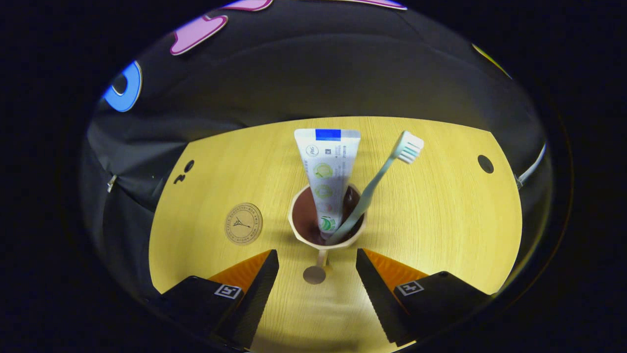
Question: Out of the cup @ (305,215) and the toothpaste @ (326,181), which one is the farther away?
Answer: The cup.

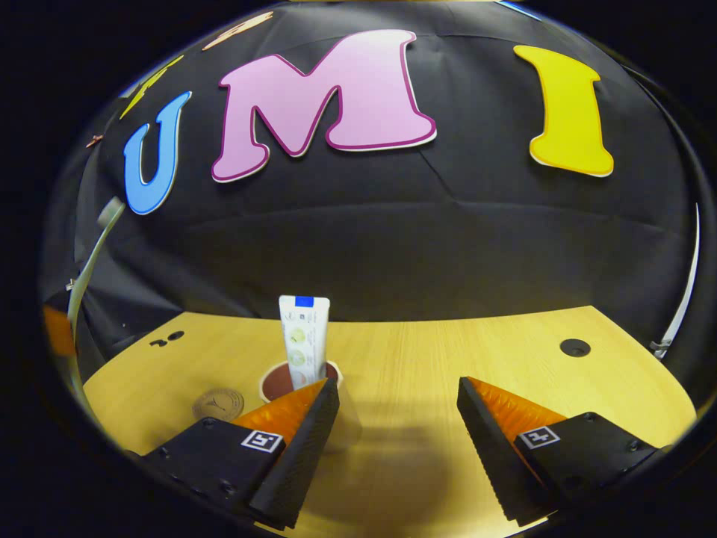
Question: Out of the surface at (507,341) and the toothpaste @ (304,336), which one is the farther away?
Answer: The surface at (507,341).

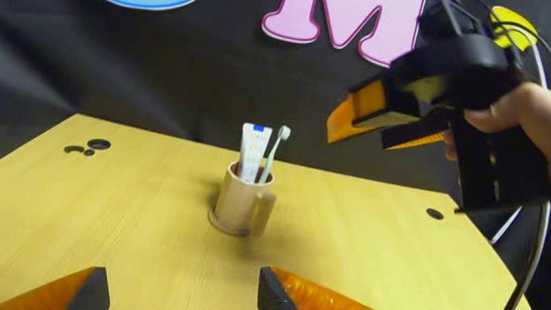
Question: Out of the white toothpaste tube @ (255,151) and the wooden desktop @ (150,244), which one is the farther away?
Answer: The white toothpaste tube.

